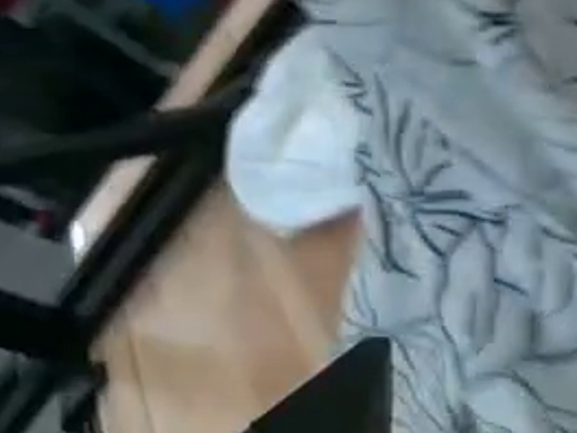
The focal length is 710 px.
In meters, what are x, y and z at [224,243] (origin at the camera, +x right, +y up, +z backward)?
(-0.043, -0.020, -0.532)

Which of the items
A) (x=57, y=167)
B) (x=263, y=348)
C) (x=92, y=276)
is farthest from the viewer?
(x=92, y=276)

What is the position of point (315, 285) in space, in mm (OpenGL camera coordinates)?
(18, -42, -429)

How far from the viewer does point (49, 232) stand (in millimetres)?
2664

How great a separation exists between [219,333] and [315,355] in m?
0.10

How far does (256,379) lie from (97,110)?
232.8 cm

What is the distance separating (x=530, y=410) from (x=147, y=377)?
1.216 feet

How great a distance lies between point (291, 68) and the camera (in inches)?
19.05

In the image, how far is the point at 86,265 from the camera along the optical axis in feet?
2.15

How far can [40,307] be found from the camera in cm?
61.9

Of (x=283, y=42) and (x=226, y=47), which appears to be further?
(x=226, y=47)

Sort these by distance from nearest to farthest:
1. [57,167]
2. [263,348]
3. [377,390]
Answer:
[377,390] → [263,348] → [57,167]

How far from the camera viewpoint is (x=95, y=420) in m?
0.57

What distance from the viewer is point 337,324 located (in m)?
0.40

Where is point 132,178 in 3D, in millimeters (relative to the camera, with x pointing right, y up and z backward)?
(-140, 34, -709)

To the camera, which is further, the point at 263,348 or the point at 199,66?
the point at 199,66

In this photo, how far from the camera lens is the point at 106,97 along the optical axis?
2.59 metres

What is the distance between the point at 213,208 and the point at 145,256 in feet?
0.26

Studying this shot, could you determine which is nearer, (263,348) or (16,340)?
(263,348)

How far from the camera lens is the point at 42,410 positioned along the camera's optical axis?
2.112 feet

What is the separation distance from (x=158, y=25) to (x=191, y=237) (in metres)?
2.28

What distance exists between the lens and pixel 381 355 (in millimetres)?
98

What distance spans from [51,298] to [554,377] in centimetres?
54.7
